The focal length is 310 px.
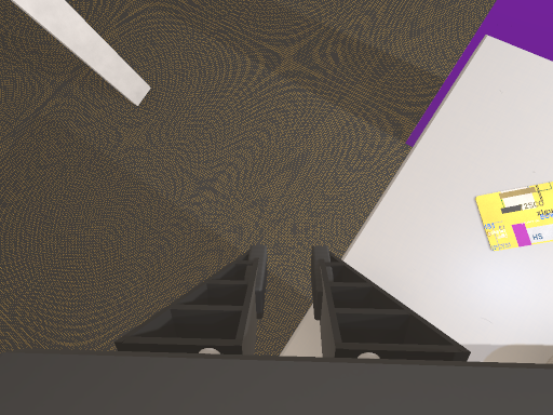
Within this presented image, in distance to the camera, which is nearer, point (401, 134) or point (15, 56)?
point (401, 134)

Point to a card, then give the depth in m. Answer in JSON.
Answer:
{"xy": [517, 216], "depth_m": 0.291}

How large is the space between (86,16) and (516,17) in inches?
75.46

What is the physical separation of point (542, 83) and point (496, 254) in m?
0.182

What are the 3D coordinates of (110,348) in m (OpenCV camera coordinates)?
(-0.689, 0.586, 1.277)

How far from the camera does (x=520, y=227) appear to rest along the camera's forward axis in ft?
0.947

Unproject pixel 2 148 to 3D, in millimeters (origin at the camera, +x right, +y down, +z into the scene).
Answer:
(-1389, -299, 1559)

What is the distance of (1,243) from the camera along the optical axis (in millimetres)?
1455

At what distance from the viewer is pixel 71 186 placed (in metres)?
1.453

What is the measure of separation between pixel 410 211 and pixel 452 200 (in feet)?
0.132

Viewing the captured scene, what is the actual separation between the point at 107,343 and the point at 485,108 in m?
1.493

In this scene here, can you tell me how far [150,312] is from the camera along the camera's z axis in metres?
1.278

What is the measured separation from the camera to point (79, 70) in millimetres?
1574

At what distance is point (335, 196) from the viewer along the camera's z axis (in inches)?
49.10

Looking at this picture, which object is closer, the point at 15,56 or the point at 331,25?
the point at 331,25

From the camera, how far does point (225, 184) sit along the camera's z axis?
1.332m

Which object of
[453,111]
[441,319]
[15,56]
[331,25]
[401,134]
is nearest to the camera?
[441,319]

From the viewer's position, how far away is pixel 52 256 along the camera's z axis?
140.0 centimetres
